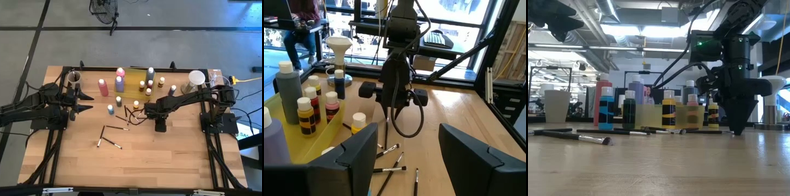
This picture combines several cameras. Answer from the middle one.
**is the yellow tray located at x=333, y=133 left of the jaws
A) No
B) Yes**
B

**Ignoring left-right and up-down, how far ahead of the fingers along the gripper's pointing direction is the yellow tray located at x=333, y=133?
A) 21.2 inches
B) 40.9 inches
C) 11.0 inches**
C

